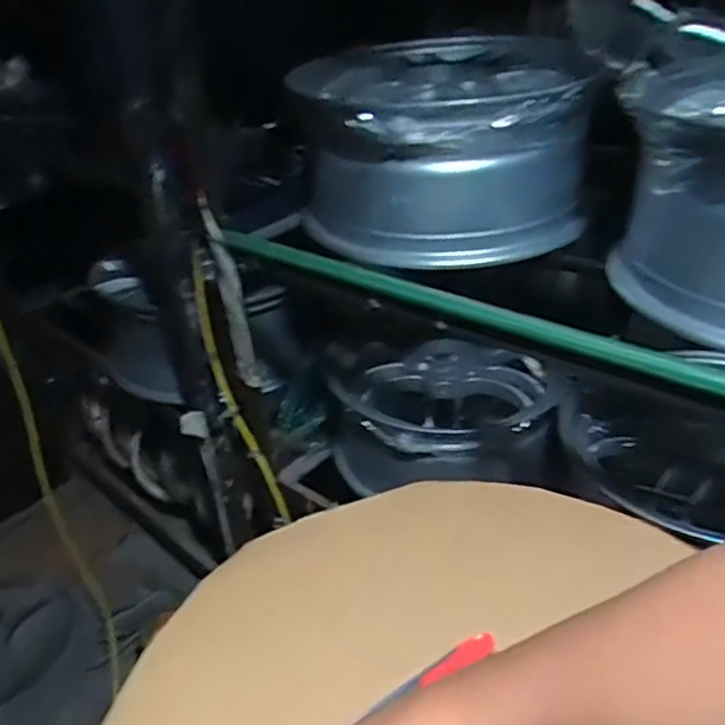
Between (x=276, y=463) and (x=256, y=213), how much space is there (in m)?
0.54

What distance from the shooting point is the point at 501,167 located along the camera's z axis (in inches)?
33.42

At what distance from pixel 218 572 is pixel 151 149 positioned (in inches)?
31.27

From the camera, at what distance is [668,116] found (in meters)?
0.63

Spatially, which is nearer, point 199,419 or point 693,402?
point 693,402

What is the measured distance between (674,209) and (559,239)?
0.27 meters

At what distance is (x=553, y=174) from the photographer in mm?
897

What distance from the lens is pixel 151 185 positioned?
44.29 inches

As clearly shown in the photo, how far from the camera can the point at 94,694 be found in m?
1.79

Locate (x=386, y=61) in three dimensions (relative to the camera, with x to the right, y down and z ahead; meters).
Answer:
(0.038, -0.477, 1.045)

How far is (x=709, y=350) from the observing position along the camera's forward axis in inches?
25.97

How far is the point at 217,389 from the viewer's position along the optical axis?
131.5 cm

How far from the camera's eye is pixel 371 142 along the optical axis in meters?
0.85

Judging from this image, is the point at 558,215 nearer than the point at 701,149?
No

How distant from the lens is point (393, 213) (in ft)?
3.30

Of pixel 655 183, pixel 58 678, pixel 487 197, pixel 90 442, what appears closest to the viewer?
pixel 655 183

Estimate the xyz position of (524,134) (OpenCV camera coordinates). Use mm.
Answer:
(200, -282, 817)

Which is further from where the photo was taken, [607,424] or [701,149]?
[607,424]

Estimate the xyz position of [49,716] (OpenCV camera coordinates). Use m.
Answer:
(-0.855, 0.965, 1.801)

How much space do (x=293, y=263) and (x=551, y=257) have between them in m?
0.36

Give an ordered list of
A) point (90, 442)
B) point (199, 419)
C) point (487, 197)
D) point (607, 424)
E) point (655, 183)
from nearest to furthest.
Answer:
point (655, 183), point (487, 197), point (607, 424), point (199, 419), point (90, 442)

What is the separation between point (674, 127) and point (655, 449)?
1.829ft

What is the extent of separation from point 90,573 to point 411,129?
1.53m
